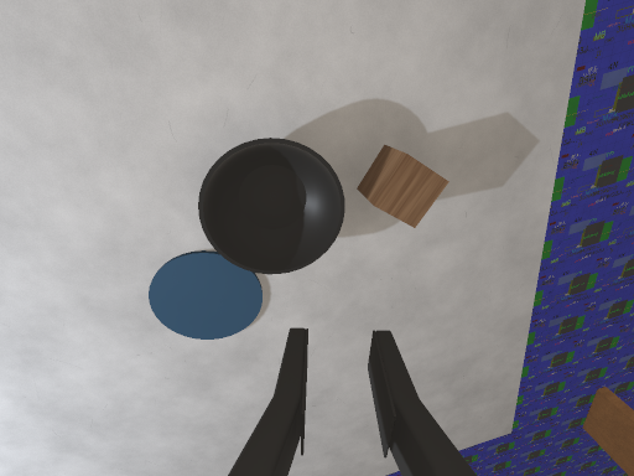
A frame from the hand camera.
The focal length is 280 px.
If I want the fingers aimed exactly at the block, how do I shift them without going forward in millimetres?

Right by 51 mm, then up by 27 mm

What is the distance between the camera and the block in millimetres?

Approx. 201 mm

How far in front of the tool tip does the coaster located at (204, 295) sit along the gripper's axis, ignoring sideways offset in millimetres?

Approx. 134 mm

Does the coaster appear on the right-hand side relative to the gripper? (yes/no)

No

Would you say the bowl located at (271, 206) is left or right of the gripper?

Left

